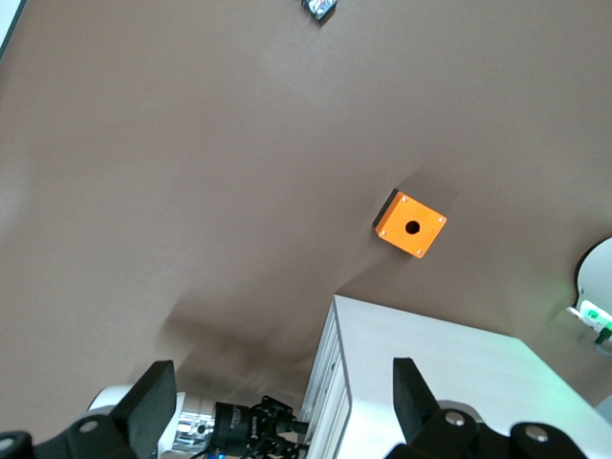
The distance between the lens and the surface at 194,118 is 0.568 m.
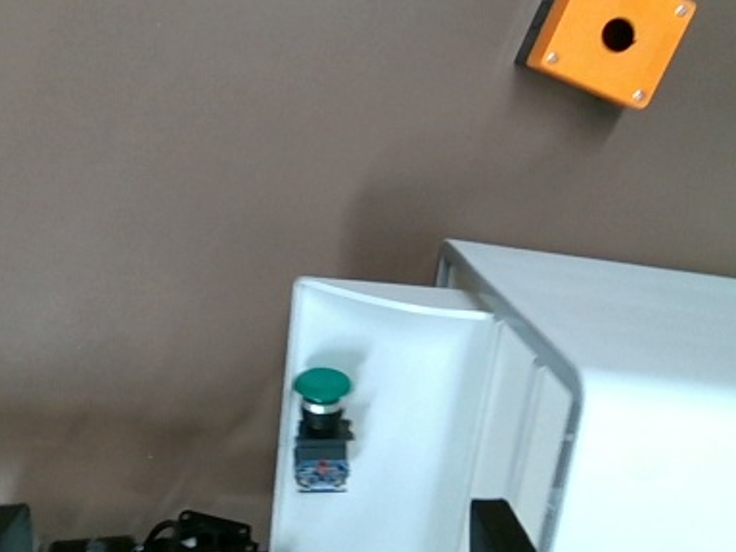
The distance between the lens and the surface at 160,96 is 0.524 m.
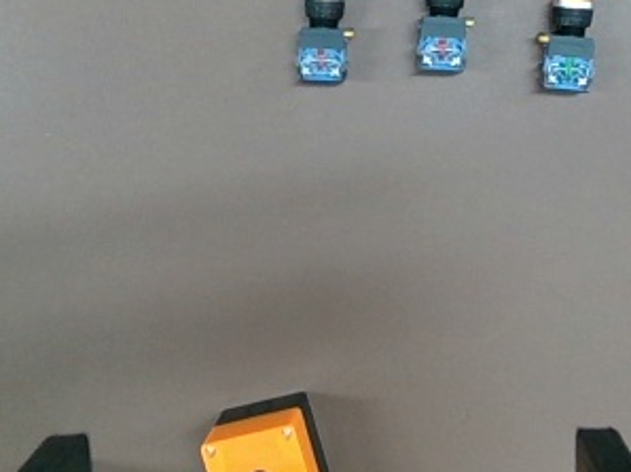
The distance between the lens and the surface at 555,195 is 0.608 m.
